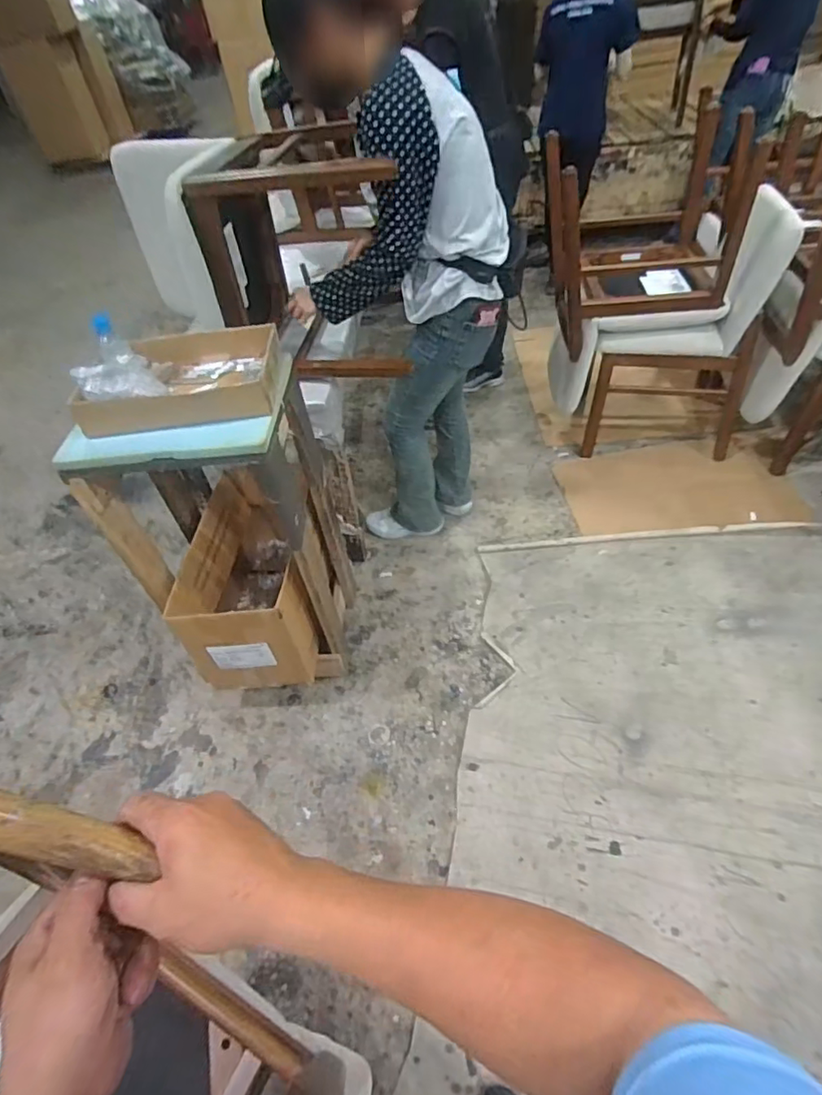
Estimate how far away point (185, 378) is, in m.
1.08
